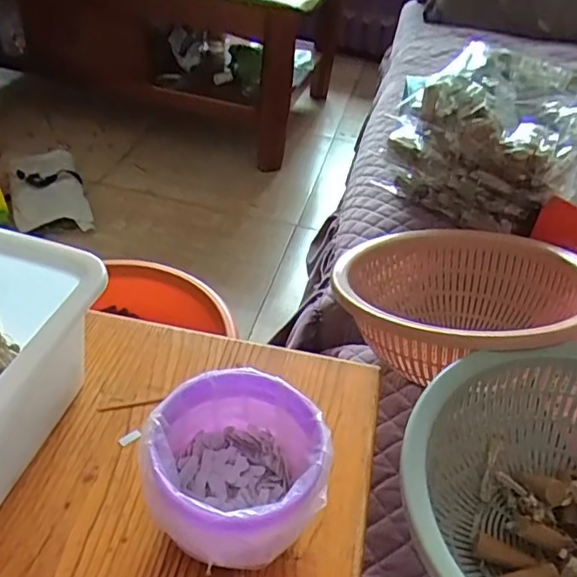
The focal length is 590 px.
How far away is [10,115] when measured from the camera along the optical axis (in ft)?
5.656

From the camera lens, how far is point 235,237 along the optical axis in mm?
1479

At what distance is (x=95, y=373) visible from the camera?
1.620ft

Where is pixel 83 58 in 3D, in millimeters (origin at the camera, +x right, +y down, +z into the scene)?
(-573, -641, 1679)

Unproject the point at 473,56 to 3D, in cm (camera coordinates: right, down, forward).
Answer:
(24.5, -30.7, 78.5)

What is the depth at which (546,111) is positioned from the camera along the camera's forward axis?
774 mm

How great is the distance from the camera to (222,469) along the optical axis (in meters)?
0.409

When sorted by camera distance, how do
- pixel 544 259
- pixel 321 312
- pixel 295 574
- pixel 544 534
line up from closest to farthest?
pixel 295 574, pixel 544 534, pixel 544 259, pixel 321 312

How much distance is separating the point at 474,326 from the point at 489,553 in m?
0.323

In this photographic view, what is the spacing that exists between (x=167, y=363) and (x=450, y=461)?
0.898 ft

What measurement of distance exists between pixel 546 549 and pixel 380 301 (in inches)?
13.87

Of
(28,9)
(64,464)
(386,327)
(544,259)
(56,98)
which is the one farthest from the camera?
(56,98)

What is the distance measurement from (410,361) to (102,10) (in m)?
1.396

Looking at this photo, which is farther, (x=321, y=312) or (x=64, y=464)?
(x=321, y=312)

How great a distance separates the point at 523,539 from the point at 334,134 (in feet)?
5.565

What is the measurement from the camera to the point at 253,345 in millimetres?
534

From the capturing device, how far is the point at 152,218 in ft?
4.690

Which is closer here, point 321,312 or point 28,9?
point 321,312

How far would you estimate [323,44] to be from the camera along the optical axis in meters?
2.046

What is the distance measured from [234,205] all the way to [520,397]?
1.160m

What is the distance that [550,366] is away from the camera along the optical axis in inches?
20.42

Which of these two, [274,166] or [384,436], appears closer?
[384,436]

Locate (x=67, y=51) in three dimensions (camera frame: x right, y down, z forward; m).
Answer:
(-0.619, -0.662, 1.685)
